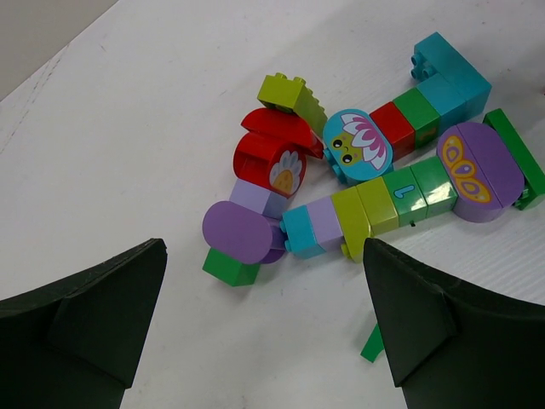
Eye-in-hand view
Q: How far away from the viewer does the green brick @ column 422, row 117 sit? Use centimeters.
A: 23.4cm.
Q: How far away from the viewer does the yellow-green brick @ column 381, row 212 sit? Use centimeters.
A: 22.3cm.
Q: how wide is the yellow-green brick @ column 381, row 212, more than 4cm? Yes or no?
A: No.
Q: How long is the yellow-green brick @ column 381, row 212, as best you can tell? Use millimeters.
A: 38mm.
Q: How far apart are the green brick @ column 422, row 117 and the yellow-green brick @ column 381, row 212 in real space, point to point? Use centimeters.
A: 7.6cm.
